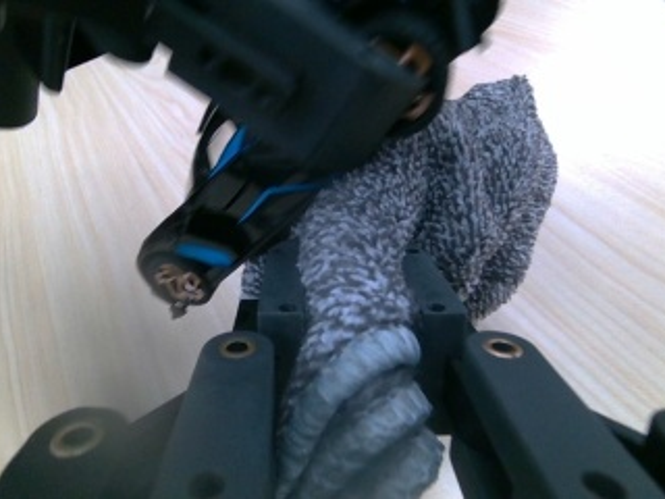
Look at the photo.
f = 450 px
Tell me the distance between the camera and the spot at pixel (597, 181). I need it in metres. approx. 0.253 metres
More than 0.19 metres between the camera and the spot at pixel (48, 304)? yep
Depth of the spot at pixel (341, 244) from the viewer in metres? approx. 0.081 metres
The spot at pixel (96, 69) or the spot at pixel (547, 242): which one is farther away from the camera? the spot at pixel (96, 69)
